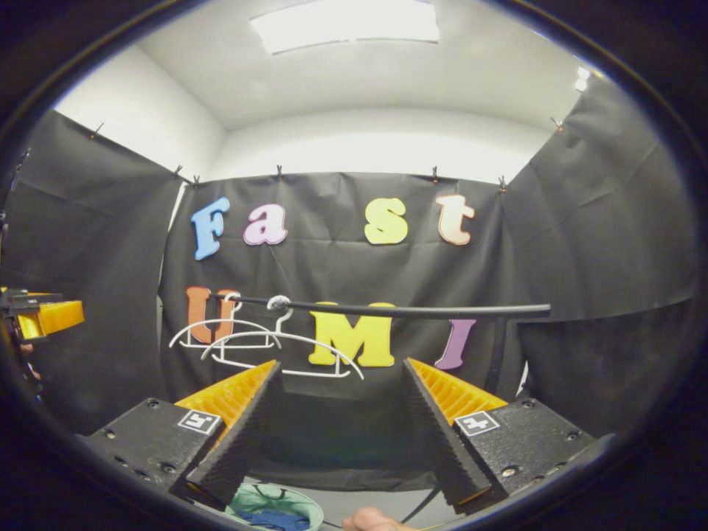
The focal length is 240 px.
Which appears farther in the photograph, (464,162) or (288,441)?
(464,162)

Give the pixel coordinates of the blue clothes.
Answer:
[271,520]

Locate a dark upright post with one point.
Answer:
(496, 353)

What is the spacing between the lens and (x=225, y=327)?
0.85m

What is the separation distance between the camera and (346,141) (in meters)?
1.90

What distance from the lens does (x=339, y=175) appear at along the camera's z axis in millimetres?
1141

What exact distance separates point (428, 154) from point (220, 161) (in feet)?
6.79

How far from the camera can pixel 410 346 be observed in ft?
2.88

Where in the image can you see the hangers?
(260, 347)

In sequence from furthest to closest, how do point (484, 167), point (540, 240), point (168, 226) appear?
point (484, 167), point (168, 226), point (540, 240)

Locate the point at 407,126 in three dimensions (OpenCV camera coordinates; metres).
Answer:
(0.538, -1.543, 1.909)

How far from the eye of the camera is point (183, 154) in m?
1.66

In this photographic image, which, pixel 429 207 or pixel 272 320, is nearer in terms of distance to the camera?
pixel 272 320

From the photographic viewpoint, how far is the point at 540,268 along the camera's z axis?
2.339 ft

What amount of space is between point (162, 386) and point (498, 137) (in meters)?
3.45

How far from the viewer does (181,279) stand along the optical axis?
84.8 cm

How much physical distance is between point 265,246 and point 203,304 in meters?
0.40

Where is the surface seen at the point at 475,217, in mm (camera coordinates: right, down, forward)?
(608, -272, 1056)

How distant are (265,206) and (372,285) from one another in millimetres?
655

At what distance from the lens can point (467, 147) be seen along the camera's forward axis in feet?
5.85
